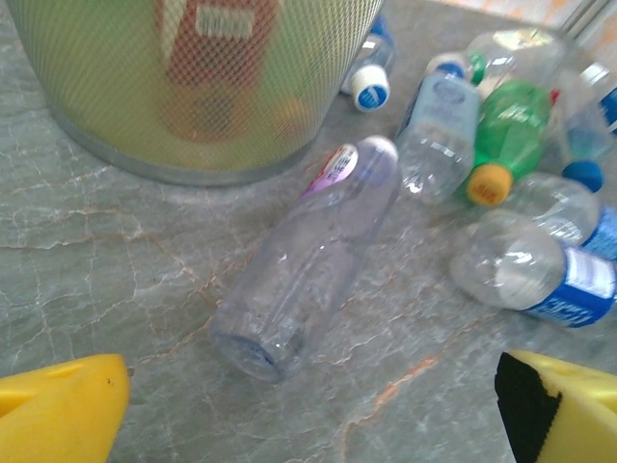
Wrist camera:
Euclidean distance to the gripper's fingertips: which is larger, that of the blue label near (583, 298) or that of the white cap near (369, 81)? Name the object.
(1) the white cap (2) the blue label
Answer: 1
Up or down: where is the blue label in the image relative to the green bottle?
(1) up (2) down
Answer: 2
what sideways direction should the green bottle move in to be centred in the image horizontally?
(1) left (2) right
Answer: 1
